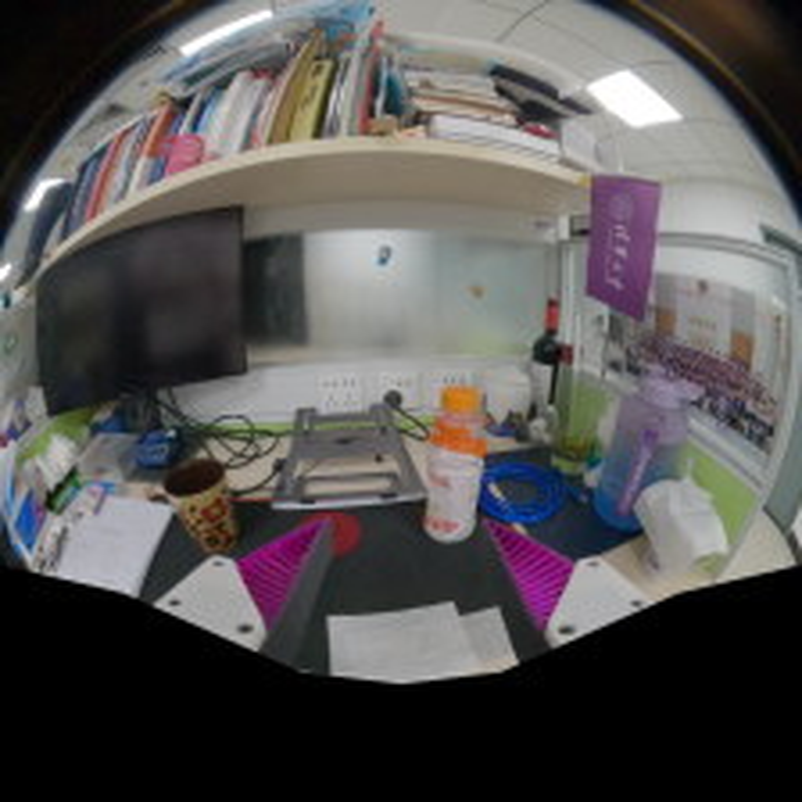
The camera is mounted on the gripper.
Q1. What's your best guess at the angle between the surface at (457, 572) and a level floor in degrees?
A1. 0

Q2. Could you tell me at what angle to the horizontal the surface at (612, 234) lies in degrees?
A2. 88

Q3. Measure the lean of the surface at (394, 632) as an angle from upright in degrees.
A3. 88

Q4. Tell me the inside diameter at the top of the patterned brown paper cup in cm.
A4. 8.2

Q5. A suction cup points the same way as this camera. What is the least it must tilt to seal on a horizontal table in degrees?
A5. 68

